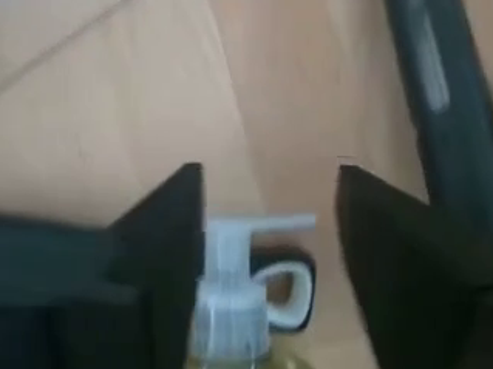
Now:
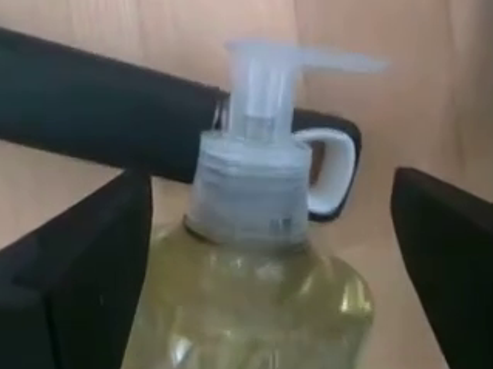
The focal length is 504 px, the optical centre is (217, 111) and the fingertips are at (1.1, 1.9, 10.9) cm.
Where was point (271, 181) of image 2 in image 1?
[240, 316]
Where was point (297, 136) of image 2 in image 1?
[260, 275]
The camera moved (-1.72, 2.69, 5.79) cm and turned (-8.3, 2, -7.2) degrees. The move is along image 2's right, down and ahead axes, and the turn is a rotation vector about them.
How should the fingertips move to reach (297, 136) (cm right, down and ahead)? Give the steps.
In image 1: (260, 275)
Lens distortion: small
Without the rotation = (260, 275) rotated by (8.3, -2, 7.2) degrees = (226, 200)
Disparity in x = 226 - 297 = -71 px
Pixels from centre = 226 - 217 = 9 px
Depth = (focal length * move right - pixels from centre * move ahead) / disparity = (504 * (-1.72) - 9 * 5.79) / (-71) = (-866.88 - 52.11) / (-71) = -918.99 / (-71) = 12.9 cm
Right of the camera = (x - centre x) * depth / focal length = (297 - 217) * 12.9 / 504 = 2.0 cm
Down from the camera = (y - centre y) * depth / focal length = (136 - 111) * 12.9 / 504 = 0.6 cm
Offset = (right, down, depth) - fingertips = (2.0, 0.6, 12.9) - (1.1, 1.9, 10.9) = (0.9, -1.3, 2.0) cm
Between the fingers? no
